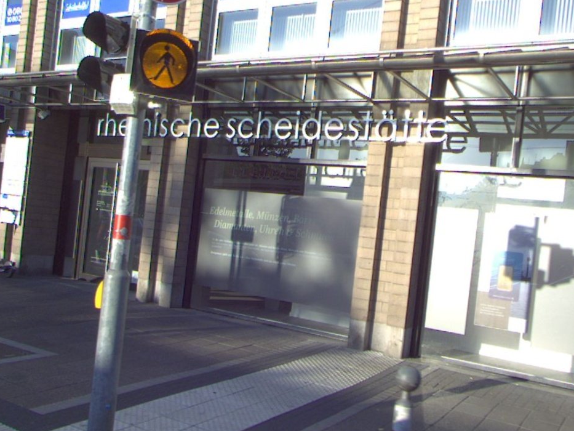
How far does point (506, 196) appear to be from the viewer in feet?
27.0

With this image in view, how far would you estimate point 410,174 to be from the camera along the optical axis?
24.1ft

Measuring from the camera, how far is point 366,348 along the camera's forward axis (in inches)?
296

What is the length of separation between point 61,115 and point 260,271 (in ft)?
18.2

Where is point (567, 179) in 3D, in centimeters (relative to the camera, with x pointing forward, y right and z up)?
(681, 317, 39)

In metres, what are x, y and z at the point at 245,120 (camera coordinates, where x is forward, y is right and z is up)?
(10.52, -0.70, 1.57)

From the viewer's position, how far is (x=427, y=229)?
24.4ft

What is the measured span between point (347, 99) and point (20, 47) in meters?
6.99

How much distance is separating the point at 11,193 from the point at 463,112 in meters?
8.18

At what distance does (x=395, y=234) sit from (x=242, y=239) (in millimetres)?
2544

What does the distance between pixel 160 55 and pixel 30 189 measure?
858 centimetres

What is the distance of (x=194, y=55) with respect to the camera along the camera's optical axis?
3611 millimetres

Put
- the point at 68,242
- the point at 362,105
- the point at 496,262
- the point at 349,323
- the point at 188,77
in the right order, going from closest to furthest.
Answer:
1. the point at 188,77
2. the point at 496,262
3. the point at 362,105
4. the point at 349,323
5. the point at 68,242

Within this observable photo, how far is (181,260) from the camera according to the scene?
30.7 ft

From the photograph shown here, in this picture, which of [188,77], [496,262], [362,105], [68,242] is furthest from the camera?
[68,242]

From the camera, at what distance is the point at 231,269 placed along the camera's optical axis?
9.11 m

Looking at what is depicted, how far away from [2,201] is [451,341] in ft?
27.8

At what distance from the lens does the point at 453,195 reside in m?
8.60

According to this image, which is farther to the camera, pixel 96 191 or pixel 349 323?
pixel 96 191

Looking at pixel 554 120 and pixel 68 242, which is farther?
pixel 68 242

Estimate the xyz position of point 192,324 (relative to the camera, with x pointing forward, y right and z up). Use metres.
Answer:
(8.17, -1.28, -1.41)

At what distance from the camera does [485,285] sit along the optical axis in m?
7.20

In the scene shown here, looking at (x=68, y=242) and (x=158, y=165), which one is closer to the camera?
(x=158, y=165)
